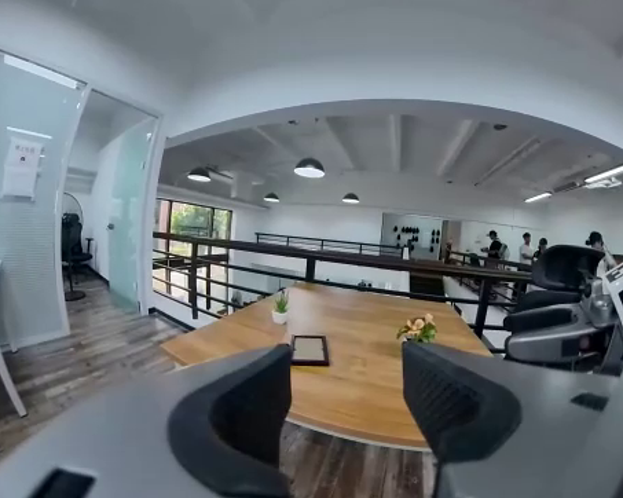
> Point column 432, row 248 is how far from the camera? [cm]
558.1
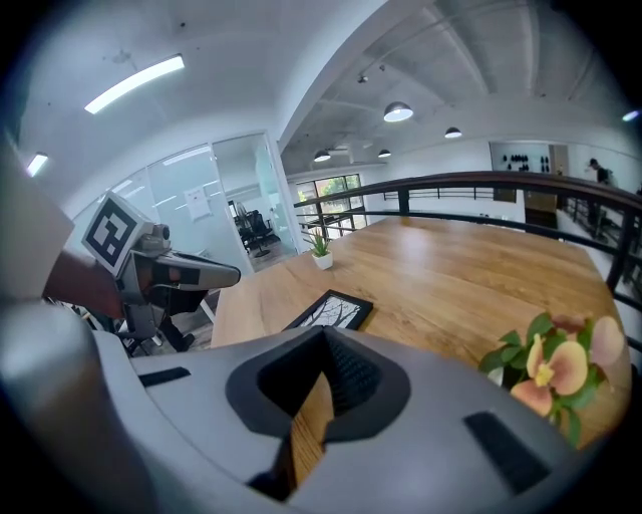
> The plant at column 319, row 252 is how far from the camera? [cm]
46.0
